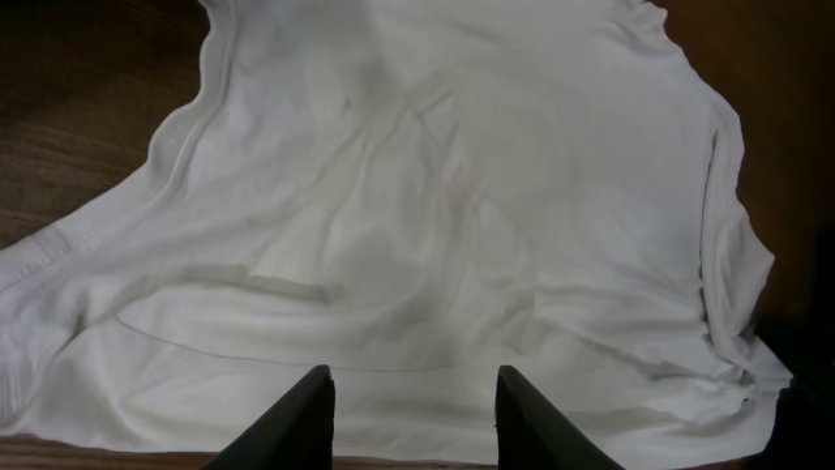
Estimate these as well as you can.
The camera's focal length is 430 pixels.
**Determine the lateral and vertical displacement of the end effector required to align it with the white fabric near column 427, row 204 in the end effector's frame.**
Right 6 mm, down 24 mm

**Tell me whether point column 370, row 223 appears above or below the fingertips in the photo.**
Above

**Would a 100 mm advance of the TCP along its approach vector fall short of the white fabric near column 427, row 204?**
Yes

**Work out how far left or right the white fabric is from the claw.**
Right 6 mm

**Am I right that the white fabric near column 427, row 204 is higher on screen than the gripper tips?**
Yes

